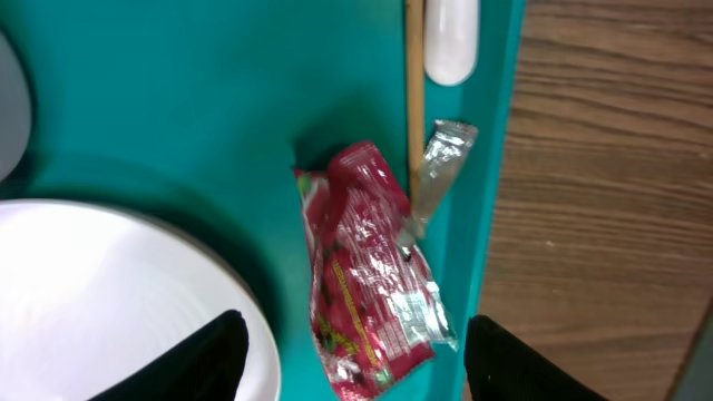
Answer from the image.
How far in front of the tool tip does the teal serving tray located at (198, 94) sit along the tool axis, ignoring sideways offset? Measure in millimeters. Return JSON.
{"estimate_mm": 89}

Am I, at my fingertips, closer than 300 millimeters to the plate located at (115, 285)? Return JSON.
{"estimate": true}

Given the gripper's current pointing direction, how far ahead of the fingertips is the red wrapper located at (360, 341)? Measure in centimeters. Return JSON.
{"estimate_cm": 5}

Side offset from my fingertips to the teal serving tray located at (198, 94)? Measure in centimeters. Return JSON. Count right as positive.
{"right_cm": -7}

